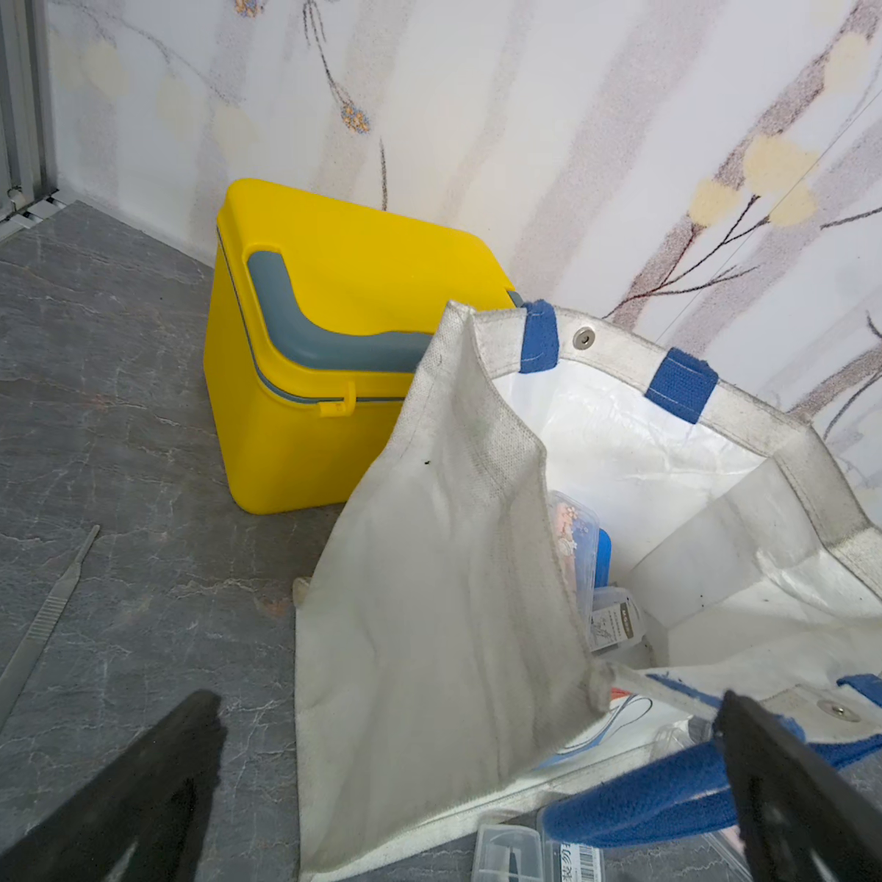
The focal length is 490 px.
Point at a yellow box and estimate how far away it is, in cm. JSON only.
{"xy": [337, 280], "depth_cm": 28.4}
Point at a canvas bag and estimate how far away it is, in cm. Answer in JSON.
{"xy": [833, 589], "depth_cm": 29.6}
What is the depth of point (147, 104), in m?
0.41
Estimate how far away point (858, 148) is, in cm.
39.9
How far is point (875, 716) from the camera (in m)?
0.22
